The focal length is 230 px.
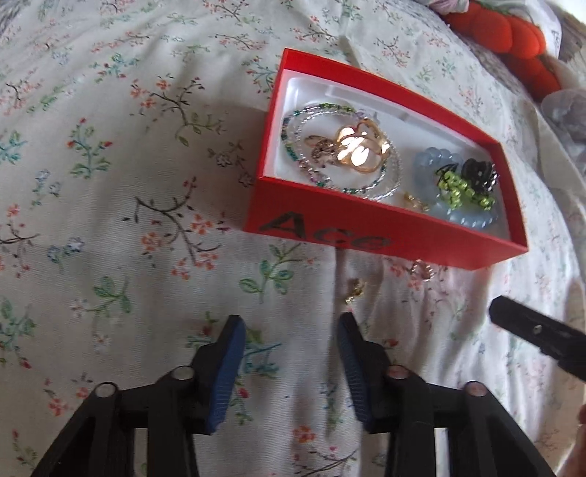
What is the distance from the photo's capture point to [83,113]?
12.6 centimetres

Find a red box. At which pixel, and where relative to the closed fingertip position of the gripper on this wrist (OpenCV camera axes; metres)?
[366, 235], offset (0.038, -0.041, 0.005)

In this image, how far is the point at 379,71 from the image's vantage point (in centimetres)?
23.8

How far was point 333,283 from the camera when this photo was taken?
15.2cm

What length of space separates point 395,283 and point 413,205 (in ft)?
0.17

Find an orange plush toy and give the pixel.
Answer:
(513, 40)

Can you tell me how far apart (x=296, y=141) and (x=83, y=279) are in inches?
5.09

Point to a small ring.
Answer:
(423, 272)

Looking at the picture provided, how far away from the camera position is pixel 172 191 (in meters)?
0.13

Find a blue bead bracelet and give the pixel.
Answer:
[465, 217]

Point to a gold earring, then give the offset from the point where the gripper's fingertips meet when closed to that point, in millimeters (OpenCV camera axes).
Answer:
(355,290), offset (37, -9, 23)

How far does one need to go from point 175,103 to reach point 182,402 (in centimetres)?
17.0

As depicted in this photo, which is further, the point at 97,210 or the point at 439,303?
the point at 439,303

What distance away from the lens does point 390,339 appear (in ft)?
0.49

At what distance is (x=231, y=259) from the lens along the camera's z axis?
0.14 meters

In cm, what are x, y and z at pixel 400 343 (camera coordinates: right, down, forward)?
(6.5, 5.8, 14.8)

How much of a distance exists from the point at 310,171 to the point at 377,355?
8.4 centimetres

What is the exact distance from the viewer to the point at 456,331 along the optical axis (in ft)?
0.52

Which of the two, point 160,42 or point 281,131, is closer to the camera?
point 281,131

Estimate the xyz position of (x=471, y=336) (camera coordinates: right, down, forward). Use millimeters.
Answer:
(132, 66, 160)

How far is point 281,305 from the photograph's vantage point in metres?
0.14

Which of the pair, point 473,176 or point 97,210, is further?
point 473,176
